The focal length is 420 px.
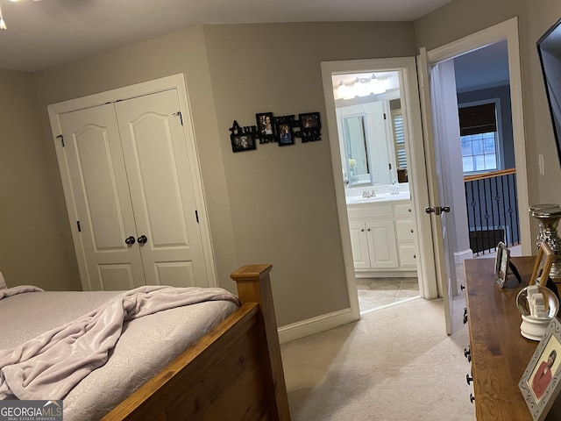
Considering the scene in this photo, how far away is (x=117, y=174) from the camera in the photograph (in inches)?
130

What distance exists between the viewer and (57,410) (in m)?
1.09

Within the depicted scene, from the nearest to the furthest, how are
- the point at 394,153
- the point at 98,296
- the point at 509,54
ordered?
the point at 98,296, the point at 509,54, the point at 394,153

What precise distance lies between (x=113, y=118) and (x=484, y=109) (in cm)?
643

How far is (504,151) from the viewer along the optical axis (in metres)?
7.30

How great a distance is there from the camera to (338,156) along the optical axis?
324 cm

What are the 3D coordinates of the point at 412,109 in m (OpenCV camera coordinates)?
(1.08, -0.83, 3.41)

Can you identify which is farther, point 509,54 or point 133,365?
point 509,54

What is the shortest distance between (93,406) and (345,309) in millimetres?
2481

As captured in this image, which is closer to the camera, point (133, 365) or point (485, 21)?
point (133, 365)

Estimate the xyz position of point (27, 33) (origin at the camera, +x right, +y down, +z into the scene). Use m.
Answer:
(-1.60, -1.11, 2.63)

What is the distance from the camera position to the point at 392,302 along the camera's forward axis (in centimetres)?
379

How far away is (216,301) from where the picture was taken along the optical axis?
1.83 meters

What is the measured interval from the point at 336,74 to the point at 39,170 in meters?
2.56

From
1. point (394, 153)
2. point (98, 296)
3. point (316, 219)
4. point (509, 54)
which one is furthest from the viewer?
point (394, 153)

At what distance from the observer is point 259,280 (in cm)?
195

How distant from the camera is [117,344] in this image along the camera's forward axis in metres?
1.45

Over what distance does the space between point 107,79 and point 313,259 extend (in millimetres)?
2095

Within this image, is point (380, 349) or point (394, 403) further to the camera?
point (380, 349)

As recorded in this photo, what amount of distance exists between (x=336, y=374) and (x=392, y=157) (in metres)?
2.78

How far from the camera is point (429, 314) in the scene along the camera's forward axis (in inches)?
133

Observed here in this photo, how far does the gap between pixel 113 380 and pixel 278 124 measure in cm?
219

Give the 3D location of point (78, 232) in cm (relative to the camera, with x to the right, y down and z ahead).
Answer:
(-173, 19, 357)
